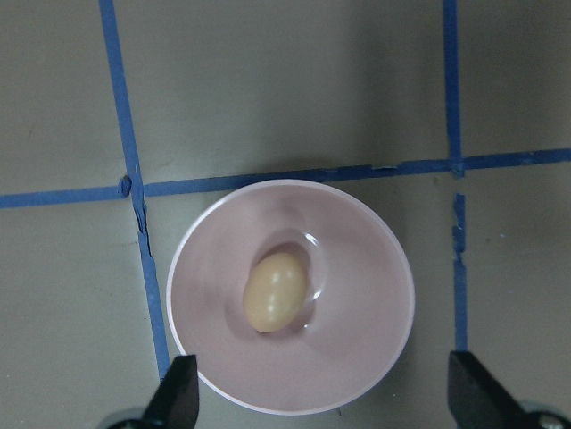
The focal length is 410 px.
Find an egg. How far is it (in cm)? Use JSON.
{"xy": [277, 286], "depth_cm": 26.4}
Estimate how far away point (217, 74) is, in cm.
26.7
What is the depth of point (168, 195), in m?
0.281
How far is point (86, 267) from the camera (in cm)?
28.9
